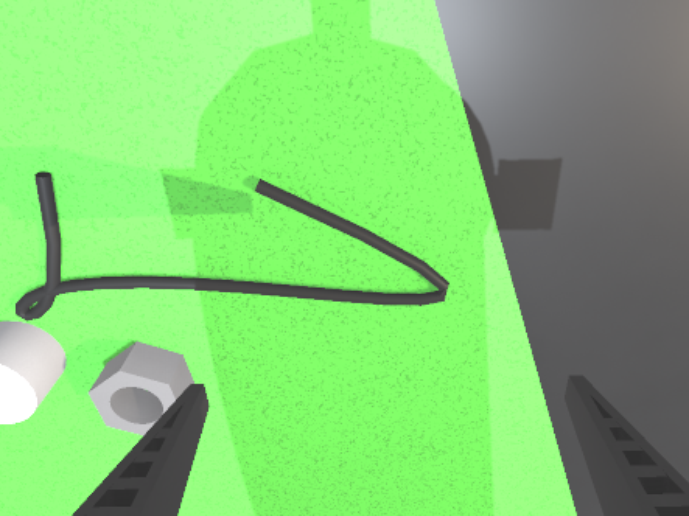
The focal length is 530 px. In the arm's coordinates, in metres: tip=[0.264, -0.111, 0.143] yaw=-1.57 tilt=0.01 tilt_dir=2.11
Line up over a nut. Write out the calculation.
Nut: pixel (140, 372)
Where the gripper would land: (384, 224)
Gap right in the image: about -0.093 m
Gap up in the image: about -0.053 m
Image right, in the arm's axes = (cos(yaw), sin(yaw)) = (cos(-1.57), sin(-1.57)) = (0.001, -1.000)
Image up, in the arm's axes = (-sin(yaw), cos(yaw)) = (1.000, 0.001)
Move = gap right * image right + gap up * image up = -0.093 * (0.001, -1.000) + (-0.053) * (1.000, 0.001) = (-0.053, 0.093) m
Target = tip + move = (0.264, -0.111) + (-0.053, 0.093) = (0.211, -0.018) m
Length of the move = sqrt((-0.053)^2 + 0.093^2) = 0.107 m
Lined up before moving (within 0.02 m)? 0.107 >= 0.02, so no
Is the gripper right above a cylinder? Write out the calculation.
Cylinder: pixel (5, 372)
Where the gripper would land: (384, 224)
Gap right in the image: about -0.138 m
Gap up in the image: about -0.046 m
Image right, in the arm's axes = (cos(yaw), sin(yaw)) = (cos(-1.57), sin(-1.57)) = (0.001, -1.000)
Image up, in the arm's axes = (-sin(yaw), cos(yaw)) = (1.000, 0.001)
Move = gap right * image right + gap up * image up = -0.138 * (0.001, -1.000) + (-0.046) * (1.000, 0.001) = (-0.046, 0.138) m
Target = tip + move = (0.264, -0.111) + (-0.046, 0.138) = (0.218, 0.027) m
Length of the move = sqrt((-0.046)^2 + 0.138^2) = 0.145 m
Lined up (within 0.02 m)? 0.145 >= 0.02, so no
